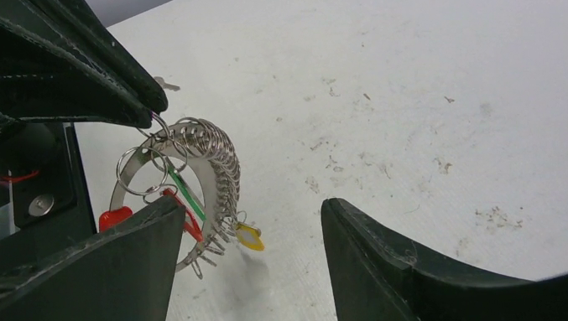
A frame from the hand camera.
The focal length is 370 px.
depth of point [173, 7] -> 62.7 cm
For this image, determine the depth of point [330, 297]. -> 31.5 cm
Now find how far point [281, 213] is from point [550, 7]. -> 46.3 cm
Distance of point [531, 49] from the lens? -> 46.5 cm
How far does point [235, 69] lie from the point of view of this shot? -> 50.6 cm
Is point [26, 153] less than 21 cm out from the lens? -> no
